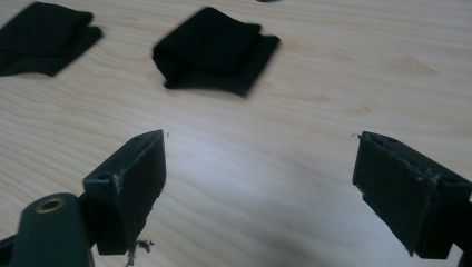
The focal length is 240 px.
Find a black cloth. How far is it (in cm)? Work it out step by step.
Position in the image: (214, 53)
Edges: (163, 38), (259, 73)
Apparent span = √((259 - 163)² + (73 - 38)²) = 102 px
Real span ≈ 9.3 cm
Depth = focal length · real span / apparent span = 240 · 9.3 / 102 = 21.9 cm
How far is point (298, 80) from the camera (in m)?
0.22
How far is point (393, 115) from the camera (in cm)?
18.6
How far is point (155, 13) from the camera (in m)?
0.32
